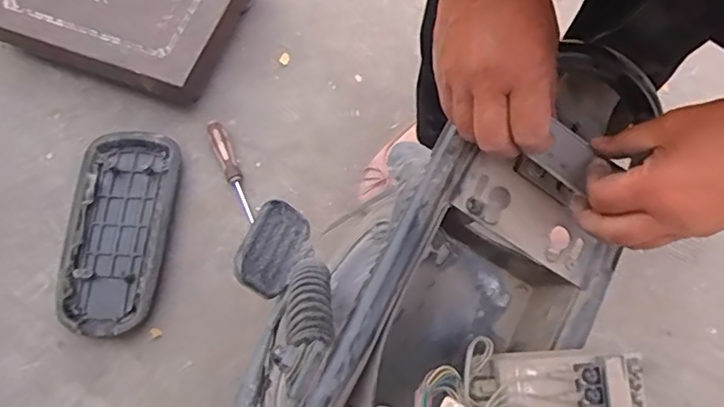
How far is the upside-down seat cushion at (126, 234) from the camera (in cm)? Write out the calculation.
Opposite edges: (138, 131), (95, 337)
True span: about 32.7 cm
Span in pixels = sqrt((138 - 95)^2 + (337 - 131)^2) = 210 px
Focal length: about 580 px
Depth = focal length * true span / span in pixels = 580 * 32.7 / 210 = 90.3 cm
